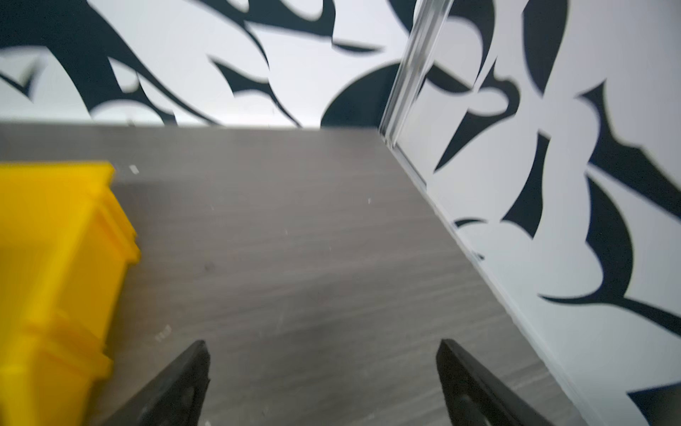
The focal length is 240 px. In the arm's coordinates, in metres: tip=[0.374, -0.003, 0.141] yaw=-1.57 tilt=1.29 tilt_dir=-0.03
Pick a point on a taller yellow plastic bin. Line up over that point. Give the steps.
Taller yellow plastic bin: pixel (69, 250)
Where the gripper would land: (310, 414)
Error right in the image ≈ -0.147 m
Error up in the image ≈ 0.056 m
Image right, in the arm's axes = (cos(yaw), sin(yaw)) = (cos(-1.57), sin(-1.57)) = (0.001, -1.000)
Image up, in the arm's axes = (-sin(yaw), cos(yaw)) = (1.000, 0.001)
Move = error right · image right + error up · image up = -0.147 · (0.001, -1.000) + 0.056 · (1.000, 0.001) = (0.056, 0.147) m
Target = tip + move = (0.374, -0.003) + (0.056, 0.147) = (0.430, 0.144) m
Distance to move = √(0.056² + 0.147²) = 0.157 m
Lined up before moving (within 0.02 m)? 0.157 ≥ 0.02, so no
